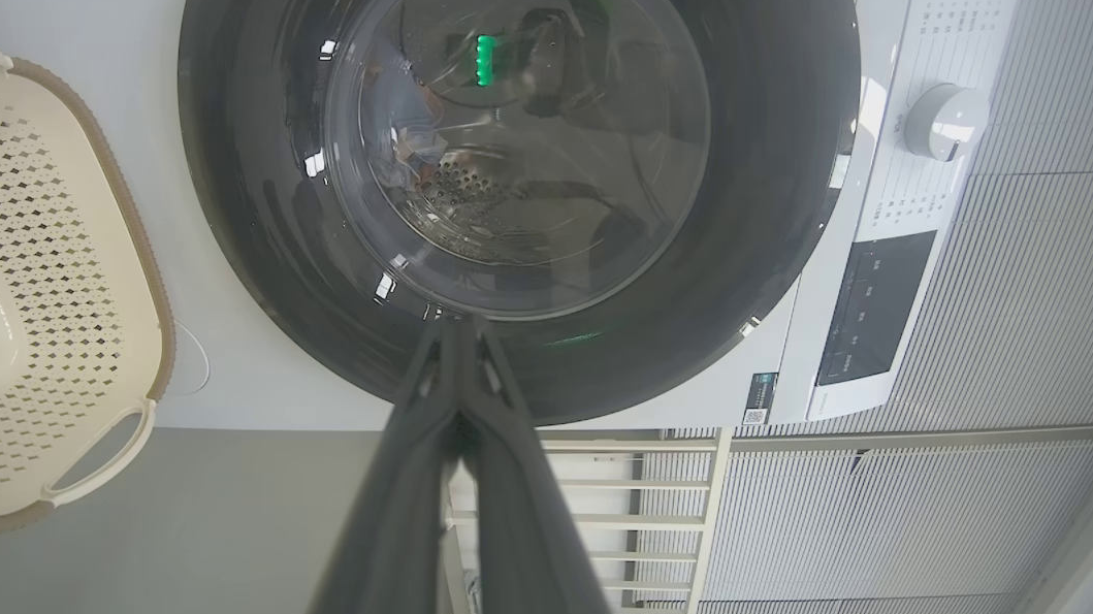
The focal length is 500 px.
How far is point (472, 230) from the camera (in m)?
0.452
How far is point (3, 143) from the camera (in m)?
0.396
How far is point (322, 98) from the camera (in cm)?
39.3
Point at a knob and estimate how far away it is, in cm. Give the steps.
Position in the image: (952, 108)
Edges: (935, 159), (956, 86)
Size in the image = sqrt((956 - 935)**2 + (159 - 86)**2) = 76 px
Physical size ~ 5.6 cm
Depth = focal length * physical size / size in the image = 500 * 5.6 / 76 = 36.8 cm
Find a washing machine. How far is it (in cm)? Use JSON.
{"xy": [576, 108], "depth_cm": 39.7}
